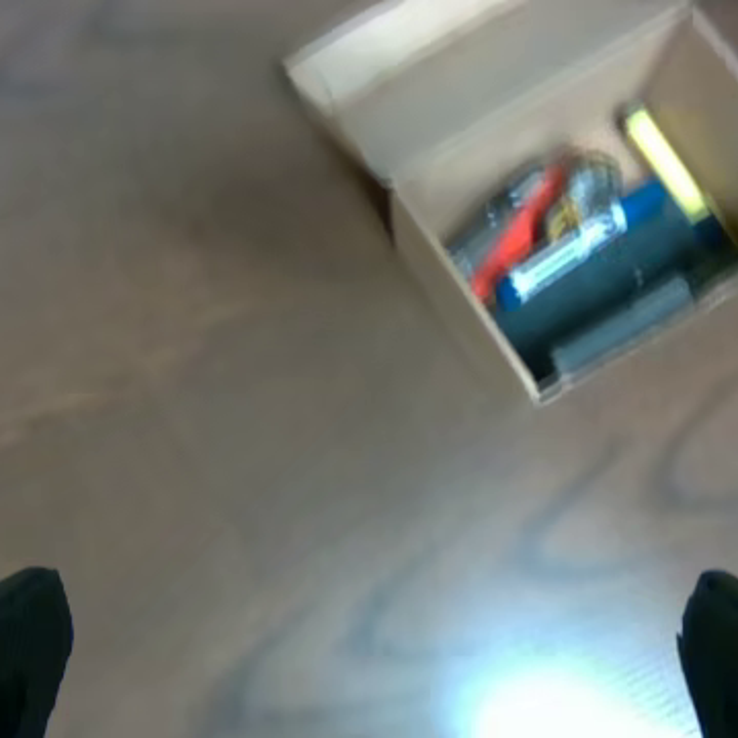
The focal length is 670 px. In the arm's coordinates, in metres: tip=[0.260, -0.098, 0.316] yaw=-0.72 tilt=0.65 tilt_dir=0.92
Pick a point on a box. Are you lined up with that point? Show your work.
Box: at (454, 85)
Spot straight below the gripper: (392, 523)
Gap right in the image ~ 0.037 m
Gap up in the image ~ 0.258 m
Image right, in the arm's axes = (cos(yaw), sin(yaw)) = (cos(-0.72), sin(-0.72)) = (0.752, -0.659)
Image up, in the arm's axes = (-sin(yaw), cos(yaw)) = (0.659, 0.752)
Move = gap right * image right + gap up * image up = 0.037 * (0.752, -0.659) + 0.258 * (0.659, 0.752) = (0.198, 0.170) m
New position = tip + move = (0.260, -0.098) + (0.198, 0.170) = (0.458, 0.072) m
Distance to move = sqrt(0.198**2 + 0.170**2) = 0.261 m
Lined up (within 0.02 m)? 0.261 >= 0.02, so no
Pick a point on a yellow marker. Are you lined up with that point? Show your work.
Yellow marker: at (640, 126)
Spot straight below the gripper: (392, 523)
Gap right in the image ~ 0.160 m
Gap up in the image ~ 0.253 m
Image right, in the arm's axes = (cos(yaw), sin(yaw)) = (cos(-0.72), sin(-0.72)) = (0.752, -0.659)
Image up, in the arm's axes = (-sin(yaw), cos(yaw)) = (0.659, 0.752)
Move = gap right * image right + gap up * image up = 0.160 * (0.752, -0.659) + 0.253 * (0.659, 0.752) = (0.287, 0.085) m
New position = tip + move = (0.260, -0.098) + (0.287, 0.085) = (0.547, -0.013) m
Distance to move = sqrt(0.287**2 + 0.085**2) = 0.299 m
Lined up (within 0.02 m)? 0.299 >= 0.02, so no
